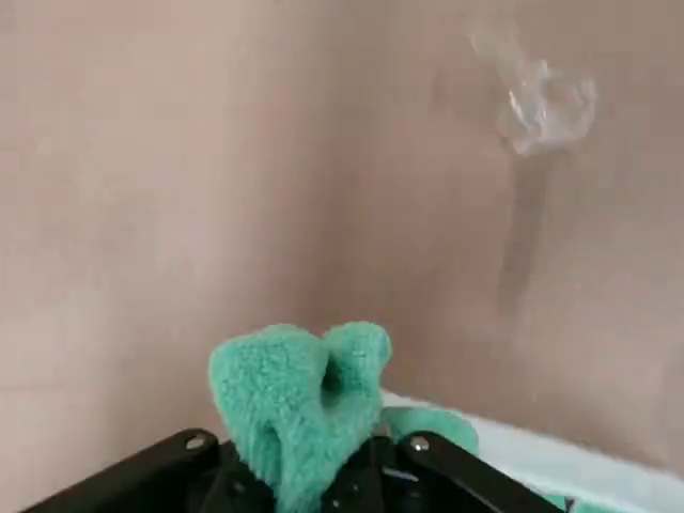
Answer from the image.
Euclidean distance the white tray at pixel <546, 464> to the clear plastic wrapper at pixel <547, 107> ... 0.275 m.
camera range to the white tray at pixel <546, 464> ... 0.311 m.
